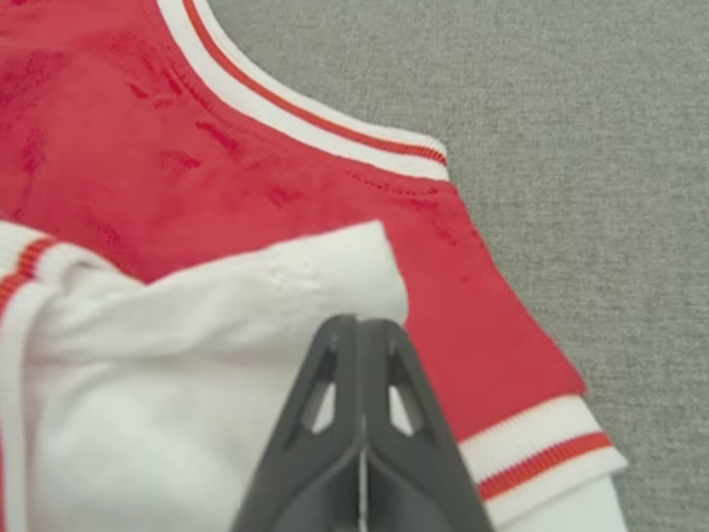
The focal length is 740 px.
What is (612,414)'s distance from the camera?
150 mm

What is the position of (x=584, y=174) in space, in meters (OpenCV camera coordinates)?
(0.061, -0.025, 0.199)

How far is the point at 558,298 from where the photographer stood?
171 mm

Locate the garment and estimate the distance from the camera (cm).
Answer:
(97,115), 20.6 cm

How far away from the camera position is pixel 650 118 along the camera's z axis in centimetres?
21.3

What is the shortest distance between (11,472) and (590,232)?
13.9 centimetres

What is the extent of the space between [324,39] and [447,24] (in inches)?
1.72

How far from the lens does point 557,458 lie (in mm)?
134

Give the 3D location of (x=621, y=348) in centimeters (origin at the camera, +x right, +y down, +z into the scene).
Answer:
(5.7, 1.8, 16.0)

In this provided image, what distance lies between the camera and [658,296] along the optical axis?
169 mm

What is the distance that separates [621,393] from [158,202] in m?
0.116

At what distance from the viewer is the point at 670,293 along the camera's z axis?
0.555 feet

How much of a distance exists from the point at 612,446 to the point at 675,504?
15 millimetres

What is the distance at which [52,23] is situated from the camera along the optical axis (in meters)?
0.251

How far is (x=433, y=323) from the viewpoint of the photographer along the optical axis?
15.3cm
